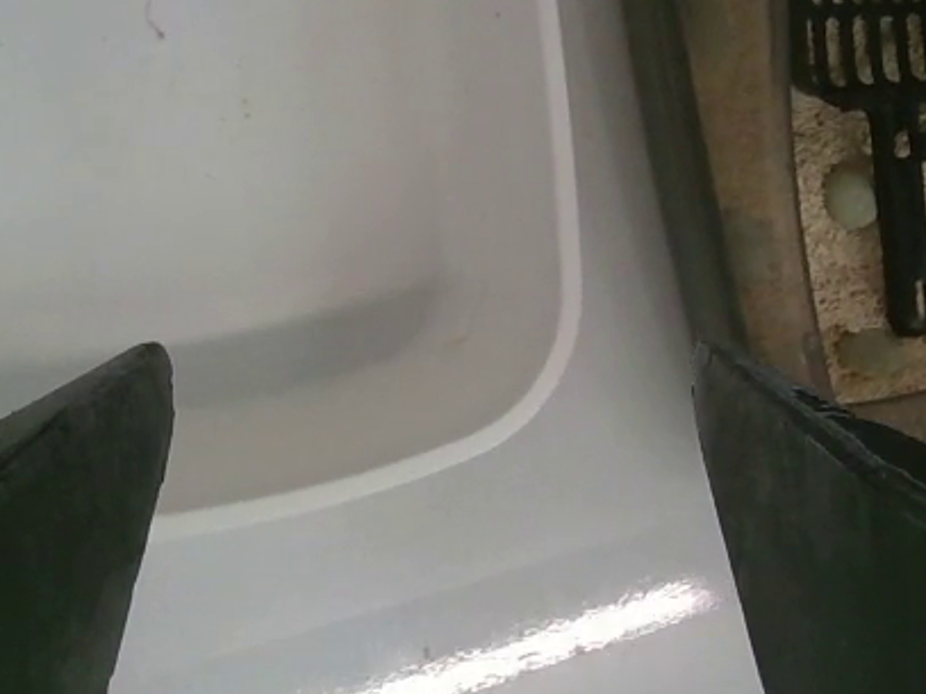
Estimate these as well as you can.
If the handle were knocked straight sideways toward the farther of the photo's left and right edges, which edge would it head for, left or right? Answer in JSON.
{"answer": "left"}
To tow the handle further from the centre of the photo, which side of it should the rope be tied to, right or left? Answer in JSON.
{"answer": "right"}
